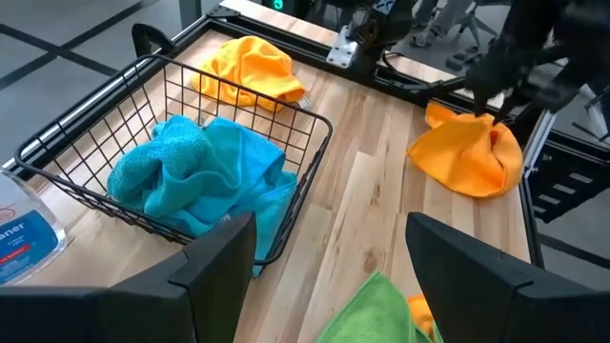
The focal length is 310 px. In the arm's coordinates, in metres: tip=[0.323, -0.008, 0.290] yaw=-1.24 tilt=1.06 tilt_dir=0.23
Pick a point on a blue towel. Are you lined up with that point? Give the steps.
Blue towel: at (201, 176)
Spot straight below the gripper: below the image
Offset right in the image ≈ -0.097 m
Offset up in the image ≈ 0.164 m
Image right, in the arm's axes = (cos(yaw), sin(yaw)) = (cos(-1.24), sin(-1.24)) = (0.325, -0.946)
Image up, in the arm's axes = (-sin(yaw), cos(yaw)) = (0.946, 0.325)
Move = offset right * image right + offset up * image up = -0.097 * (0.325, -0.946) + 0.164 * (0.946, 0.325) = (0.124, 0.145) m
Target = tip + move = (0.323, -0.008) + (0.124, 0.145) = (0.447, 0.137) m
Length of the move = sqrt(0.124^2 + 0.145^2) = 0.191 m
Lined up (within 0.02 m)? 0.191 >= 0.02, so no
